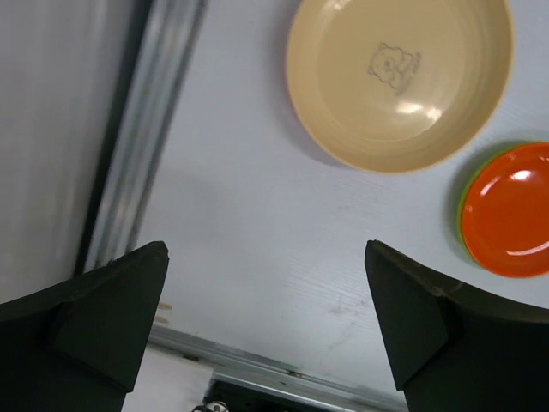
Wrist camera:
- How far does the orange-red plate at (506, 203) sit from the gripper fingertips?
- About 13.6 inches.
